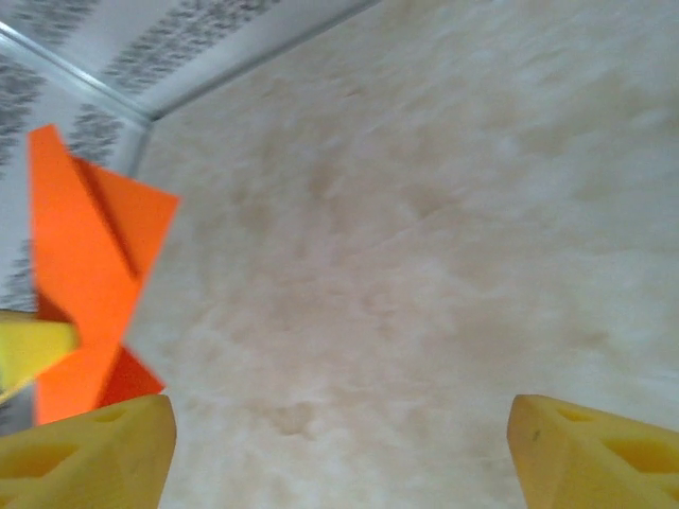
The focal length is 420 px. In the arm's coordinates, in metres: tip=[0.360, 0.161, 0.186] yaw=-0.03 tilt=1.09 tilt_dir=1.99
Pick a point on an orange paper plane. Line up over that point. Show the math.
Orange paper plane: pixel (100, 223)
Spot straight below the gripper: (554, 445)
Error right in the picture ~ -0.160 m
Error up in the picture ~ 0.109 m
Picture right, in the arm's axes = (cos(yaw), sin(yaw)) = (cos(-0.03), sin(-0.03)) = (1.000, -0.030)
Picture up, in the arm's axes = (-sin(yaw), cos(yaw)) = (0.030, 1.000)
Move = error right * picture right + error up * picture up = -0.160 * (1.000, -0.030) + 0.109 * (0.030, 1.000) = (-0.157, 0.114) m
New position = tip + move = (0.360, 0.161) + (-0.157, 0.114) = (0.203, 0.275) m
Distance to move = sqrt((-0.157)**2 + 0.114**2) = 0.194 m
Lined up before moving (within 0.02 m)? 0.194 >= 0.02, so no
